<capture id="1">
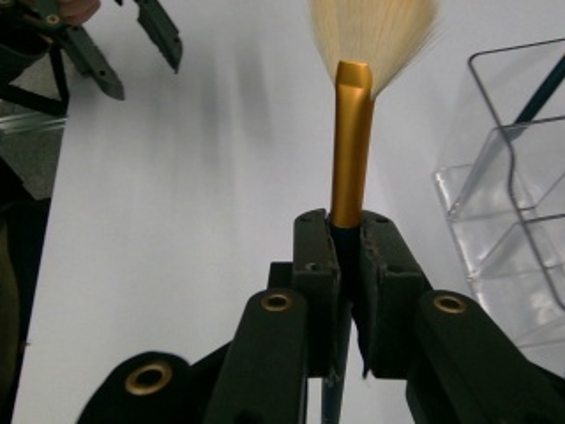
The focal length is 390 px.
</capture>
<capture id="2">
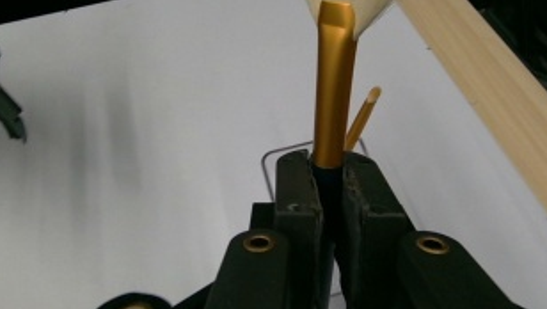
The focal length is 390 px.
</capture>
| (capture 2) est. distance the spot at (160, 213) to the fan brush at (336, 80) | 27 cm |
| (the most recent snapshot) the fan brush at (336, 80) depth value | 8 cm |
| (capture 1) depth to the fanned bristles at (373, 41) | 8 cm |
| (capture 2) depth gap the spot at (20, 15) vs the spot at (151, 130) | 12 cm |
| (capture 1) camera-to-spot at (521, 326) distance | 18 cm |
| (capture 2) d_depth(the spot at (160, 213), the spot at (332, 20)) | 25 cm |
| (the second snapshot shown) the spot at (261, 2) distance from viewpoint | 46 cm |
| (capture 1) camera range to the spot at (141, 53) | 39 cm |
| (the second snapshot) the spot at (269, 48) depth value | 42 cm |
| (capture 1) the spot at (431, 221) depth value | 26 cm |
